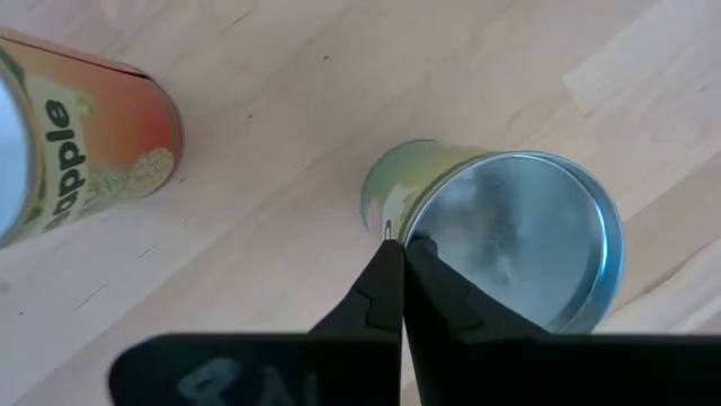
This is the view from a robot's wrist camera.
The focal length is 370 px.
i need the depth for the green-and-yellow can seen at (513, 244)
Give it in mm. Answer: 130 millimetres, roughly.
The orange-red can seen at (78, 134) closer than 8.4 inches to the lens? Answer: yes
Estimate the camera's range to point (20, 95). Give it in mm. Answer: The camera is 83 millimetres from point (20, 95).
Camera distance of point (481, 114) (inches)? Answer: Depth: 7.2 inches.
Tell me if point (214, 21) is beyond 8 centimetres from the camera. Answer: yes
